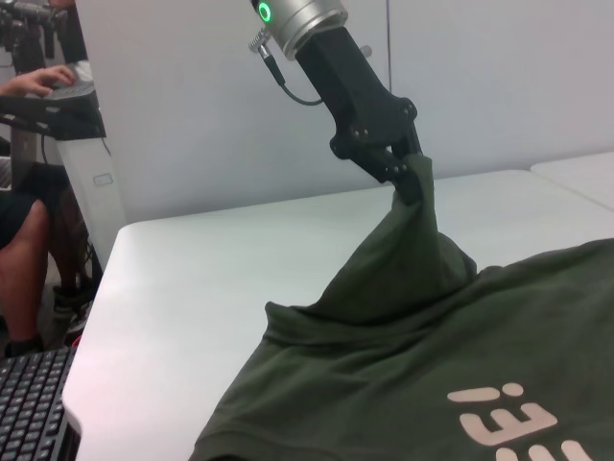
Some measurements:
Of point (107, 39) and point (44, 107), the one nearer the lens is point (107, 39).
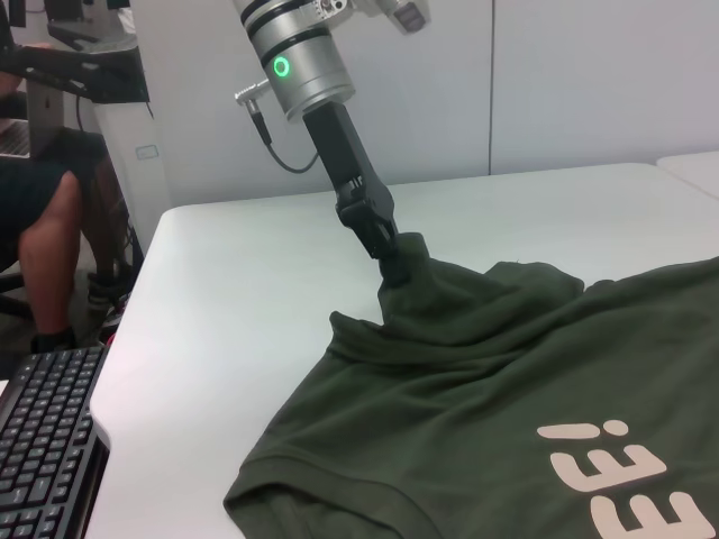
Of point (677, 206) and point (161, 395), the one nearer the lens is point (161, 395).
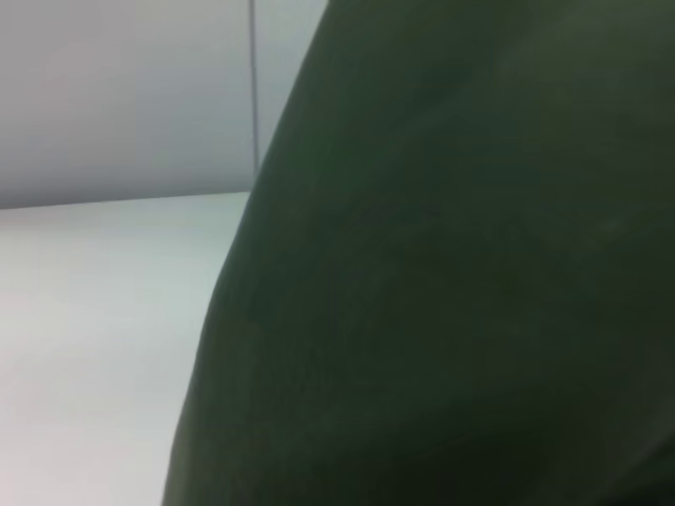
Of point (234, 31) and point (53, 447), the one nearer the lens is point (53, 447).
